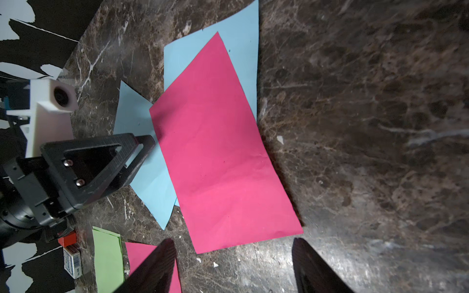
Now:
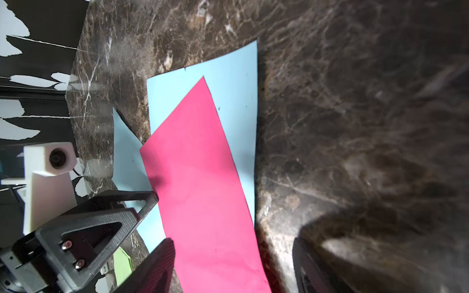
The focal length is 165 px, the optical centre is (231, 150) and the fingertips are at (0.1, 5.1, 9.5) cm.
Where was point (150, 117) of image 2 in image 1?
[164, 77]
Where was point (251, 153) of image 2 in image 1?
[253, 73]
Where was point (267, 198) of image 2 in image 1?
[264, 101]
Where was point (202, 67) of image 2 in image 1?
[217, 25]
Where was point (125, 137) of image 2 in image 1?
[133, 105]
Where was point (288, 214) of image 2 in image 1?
[278, 106]
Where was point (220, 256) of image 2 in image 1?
[228, 164]
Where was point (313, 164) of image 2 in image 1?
[292, 66]
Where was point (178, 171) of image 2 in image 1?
[191, 111]
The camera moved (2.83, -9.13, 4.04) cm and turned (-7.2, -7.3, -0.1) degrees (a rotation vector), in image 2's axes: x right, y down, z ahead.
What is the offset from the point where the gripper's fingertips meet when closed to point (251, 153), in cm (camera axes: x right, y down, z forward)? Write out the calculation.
Same point in image 1: (253, 73)
Lens distortion: small
With the camera's turn undone = (253, 73) rotated by (7.2, 7.3, 0.1) degrees = (278, 43)
Parallax in y = 43 - 153 = -110 px
Pixels from centre = 43 - 150 = -107 px
Depth = (focal length × move down - pixels from centre × move ahead) / parallax = (165 × (-9.13) - (-107) × 4.04) / (-110) = (-1506.45 - (-432.28)) / (-110) = -1074.17 / (-110) = 9.8 cm
Right of the camera = (x - centre x) × depth / focal length = (251 - 231) × 9.8 / 165 = 1.2 cm
Down from the camera = (y - centre y) × depth / focal length = (153 - 150) × 9.8 / 165 = 0.2 cm
Offset = (right, down, depth) - fingertips = (1.2, 0.2, 9.8) - (0.1, 5.1, 9.5) = (1.1, -4.9, 0.3) cm
Would the fingertips close on that exact spot? no
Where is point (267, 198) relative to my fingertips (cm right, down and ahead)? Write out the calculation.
Same point in image 1: (264, 101)
Lens distortion: small
With the camera's turn undone = (264, 101) rotated by (7.2, 7.3, 0.1) degrees = (289, 75)
Parallax in y = 75 - 198 = -123 px
Pixels from centre = 75 - 150 = -75 px
Depth = (focal length × move down - pixels from centre × move ahead) / parallax = (165 × (-9.13) - (-75) × 4.04) / (-123) = (-1506.45 - (-303)) / (-123) = -1203.45 / (-123) = 9.8 cm
Right of the camera ≈ 2.1 cm
Down from the camera ≈ 2.7 cm
Offset = (right, down, depth) - fingertips = (2.1, 2.7, 9.8) - (0.1, 5.1, 9.5) = (2.0, -2.4, 0.3) cm
Would the fingertips close on that exact spot? no
